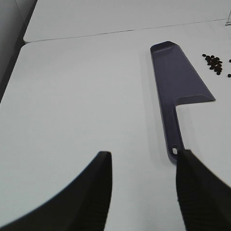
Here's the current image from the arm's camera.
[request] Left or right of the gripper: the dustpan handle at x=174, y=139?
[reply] Right.
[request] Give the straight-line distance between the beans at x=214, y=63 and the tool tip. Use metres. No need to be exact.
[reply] Approximately 0.37 metres.
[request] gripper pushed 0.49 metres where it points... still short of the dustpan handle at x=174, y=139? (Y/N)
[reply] N.
